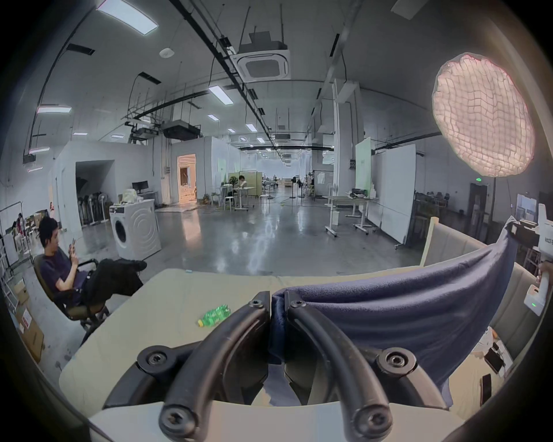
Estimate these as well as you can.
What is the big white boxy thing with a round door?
A washing machine
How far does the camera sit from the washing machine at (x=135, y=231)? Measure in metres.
approx. 1.73 meters
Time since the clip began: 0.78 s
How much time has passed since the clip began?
0.78 s
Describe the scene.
A gripper holds a piece of dark bluish-grey fabric above a pale surface in a large indoor workspace with a shiny grey floor. A person sits in a chair on the left near a white front-loading appliance. Desks, white panels and ceiling lights fill the background.
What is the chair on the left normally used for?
Sitting on
